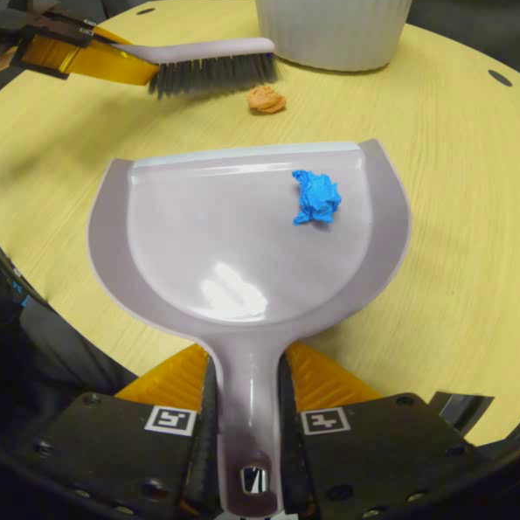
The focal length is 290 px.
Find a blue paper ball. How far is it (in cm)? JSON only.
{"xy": [317, 197], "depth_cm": 14.2}
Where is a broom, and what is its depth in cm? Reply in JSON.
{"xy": [206, 64], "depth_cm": 19.8}
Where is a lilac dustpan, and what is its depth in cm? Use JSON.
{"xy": [232, 258], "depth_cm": 15.6}
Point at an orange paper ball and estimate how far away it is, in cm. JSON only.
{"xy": [266, 100], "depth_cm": 18.9}
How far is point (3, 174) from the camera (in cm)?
22.0
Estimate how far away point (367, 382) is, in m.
0.12
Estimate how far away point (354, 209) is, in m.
0.16
